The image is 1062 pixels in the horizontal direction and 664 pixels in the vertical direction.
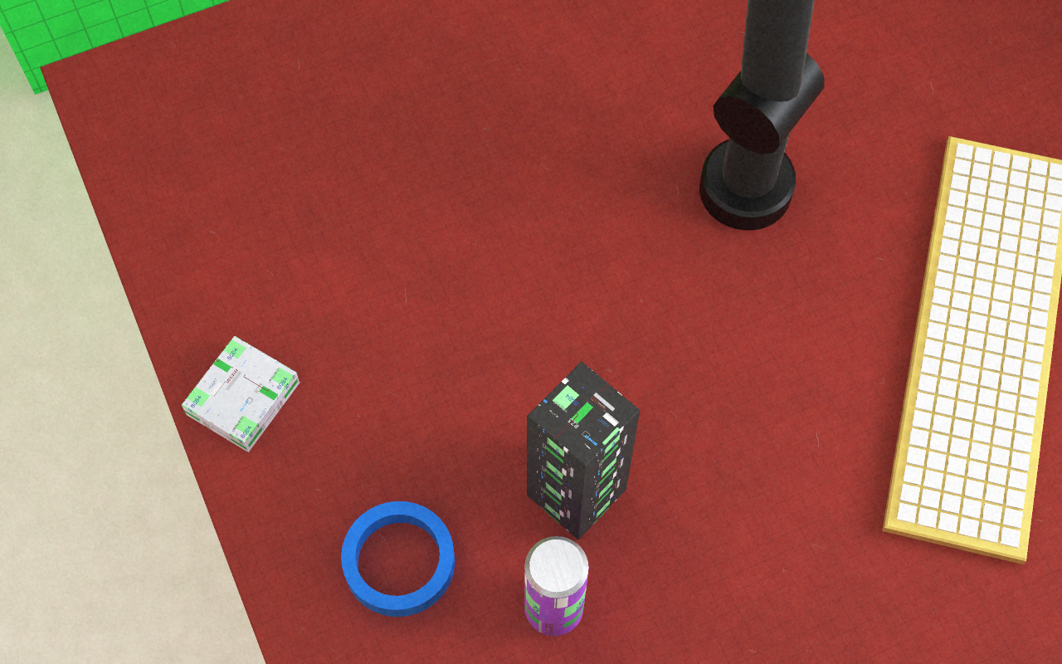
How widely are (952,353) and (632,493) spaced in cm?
33.9

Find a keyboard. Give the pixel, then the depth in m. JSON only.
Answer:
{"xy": [981, 354], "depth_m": 1.520}

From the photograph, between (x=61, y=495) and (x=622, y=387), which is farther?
(x=61, y=495)

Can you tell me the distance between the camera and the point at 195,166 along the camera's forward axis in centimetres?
162.5

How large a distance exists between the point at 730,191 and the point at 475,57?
1.042 ft

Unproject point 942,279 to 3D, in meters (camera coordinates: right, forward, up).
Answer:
(0.404, 1.554, 0.052)

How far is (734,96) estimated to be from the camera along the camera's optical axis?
4.661 feet

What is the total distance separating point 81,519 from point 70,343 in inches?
11.17

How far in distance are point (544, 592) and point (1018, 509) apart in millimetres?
467

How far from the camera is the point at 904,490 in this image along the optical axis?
4.794 ft

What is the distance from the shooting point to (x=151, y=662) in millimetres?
2195

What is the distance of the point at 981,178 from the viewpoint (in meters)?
1.60

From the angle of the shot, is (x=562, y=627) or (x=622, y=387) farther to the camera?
(x=622, y=387)

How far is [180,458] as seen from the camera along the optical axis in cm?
232.2

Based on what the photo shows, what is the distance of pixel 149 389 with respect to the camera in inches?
93.25

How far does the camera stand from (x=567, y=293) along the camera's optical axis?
61.62 inches

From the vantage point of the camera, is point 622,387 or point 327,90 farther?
point 327,90

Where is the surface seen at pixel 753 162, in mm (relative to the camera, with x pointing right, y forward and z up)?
(213, 1511, 162)
